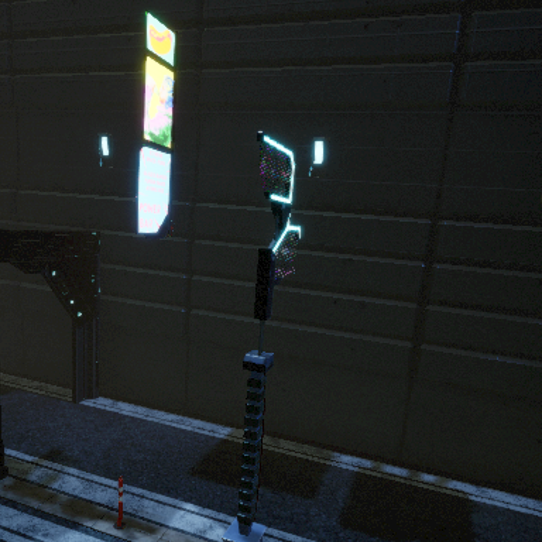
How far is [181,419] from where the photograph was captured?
12.3 meters

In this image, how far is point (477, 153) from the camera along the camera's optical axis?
9.87 metres

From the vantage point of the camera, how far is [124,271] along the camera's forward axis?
502 inches

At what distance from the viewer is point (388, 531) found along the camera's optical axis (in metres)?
8.13

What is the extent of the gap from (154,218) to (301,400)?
591 centimetres

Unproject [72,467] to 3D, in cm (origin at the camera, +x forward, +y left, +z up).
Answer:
(945, 432, -432)

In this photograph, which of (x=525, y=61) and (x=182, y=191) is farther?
(x=182, y=191)

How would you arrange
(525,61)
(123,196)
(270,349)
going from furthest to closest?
(123,196)
(270,349)
(525,61)

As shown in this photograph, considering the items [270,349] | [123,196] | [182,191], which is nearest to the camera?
[270,349]

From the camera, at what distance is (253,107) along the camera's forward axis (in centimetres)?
1145

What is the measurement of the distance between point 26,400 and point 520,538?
1281 centimetres

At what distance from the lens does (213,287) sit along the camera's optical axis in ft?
39.0

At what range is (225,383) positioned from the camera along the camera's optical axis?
1219 cm

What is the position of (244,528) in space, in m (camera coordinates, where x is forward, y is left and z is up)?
(6.84, 0.42, -4.14)

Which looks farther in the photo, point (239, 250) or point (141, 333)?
point (141, 333)

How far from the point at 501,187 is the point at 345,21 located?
194 inches

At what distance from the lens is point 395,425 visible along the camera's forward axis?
10736 mm

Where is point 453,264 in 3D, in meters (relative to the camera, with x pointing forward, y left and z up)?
(10.12, -4.07, 0.09)

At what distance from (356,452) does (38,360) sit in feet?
33.9

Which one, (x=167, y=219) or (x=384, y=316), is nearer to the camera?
(x=384, y=316)

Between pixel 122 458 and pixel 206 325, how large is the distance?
3865 millimetres

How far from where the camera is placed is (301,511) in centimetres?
853

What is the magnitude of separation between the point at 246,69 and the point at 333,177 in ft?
10.8
